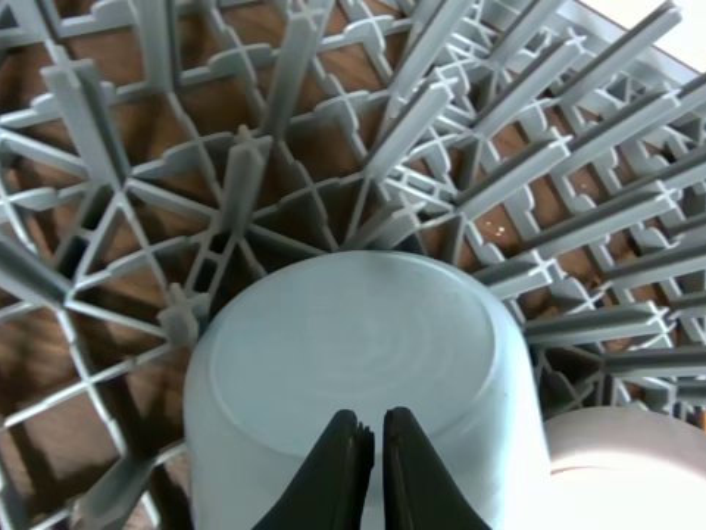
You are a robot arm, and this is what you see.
What's the distance to the spot at 631,423 from the camera position? Answer: 6.7 inches.
What's the distance to the spot at 305,306 from the camera position? Answer: 5.7 inches.
What's the distance to the spot at 549,78 from the camera position? Answer: 8.6 inches.
